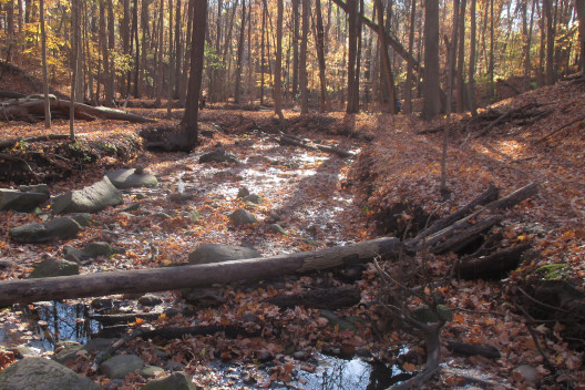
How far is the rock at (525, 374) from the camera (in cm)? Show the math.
Edge pixels: (514, 371), (537, 371)
True span ≈ 23.2 cm
Span in the image = 537 - 514 = 23 px
Focal length ≈ 440 px
Distance from the camera = focal length × true span / span in the image = 440 × 23.2 / 23 = 443.8 cm
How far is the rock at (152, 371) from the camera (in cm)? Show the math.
Edge pixels: (140, 372), (165, 373)
True span ≈ 25.7 cm
Span in the image = √((165 - 140)² + (373 - 372)²) = 25 px
Distance from the camera = focal length × true span / span in the image = 440 × 25.7 / 25 = 452.3 cm
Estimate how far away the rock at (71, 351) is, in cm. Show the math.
Edge pixels: (52, 356), (84, 346)
True span ≈ 37.2 cm
Span in the image = √((84 - 52)² + (356 - 346)²) = 34 px
Distance from the camera = focal length × true span / span in the image = 440 × 37.2 / 34 = 481.4 cm
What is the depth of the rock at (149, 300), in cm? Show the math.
Edge pixels: (138, 300), (162, 300)
True span ≈ 34.7 cm
Span in the image = 162 - 138 = 24 px
Distance from the camera = focal length × true span / span in the image = 440 × 34.7 / 24 = 636.2 cm
